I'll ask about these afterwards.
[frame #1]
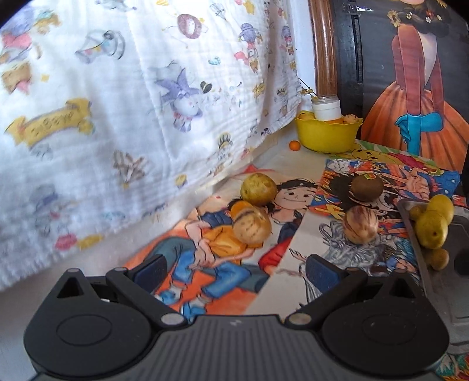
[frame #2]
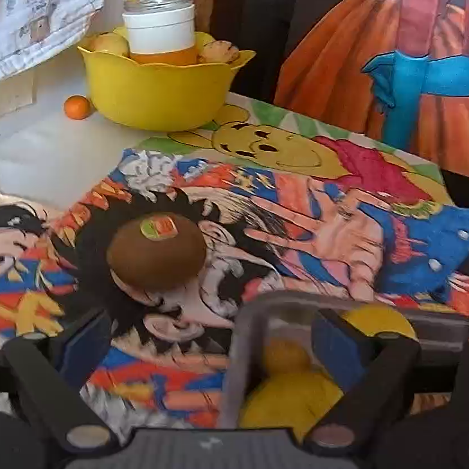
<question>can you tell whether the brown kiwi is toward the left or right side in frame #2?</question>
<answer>left</answer>
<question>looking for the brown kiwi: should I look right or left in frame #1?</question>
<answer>right</answer>
